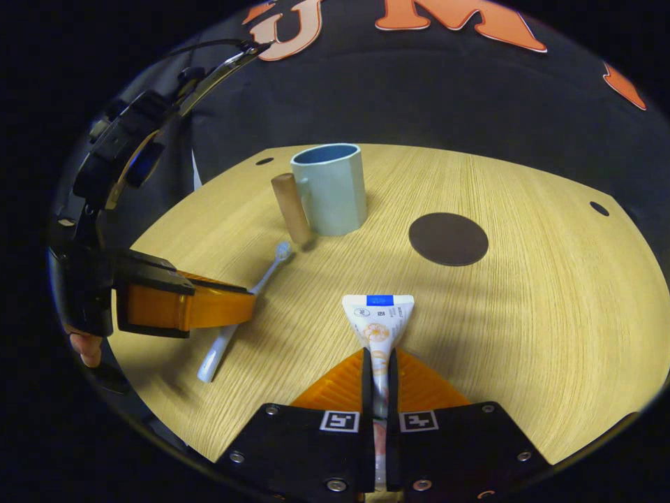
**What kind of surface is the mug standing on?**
It's on a light wood-grain tabletop.

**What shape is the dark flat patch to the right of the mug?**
It's round, like a flat disc.

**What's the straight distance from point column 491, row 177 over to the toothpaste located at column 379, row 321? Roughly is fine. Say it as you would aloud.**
thirty-seven centimetres

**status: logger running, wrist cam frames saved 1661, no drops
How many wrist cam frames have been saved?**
1661 frames

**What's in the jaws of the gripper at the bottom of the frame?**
A white tube

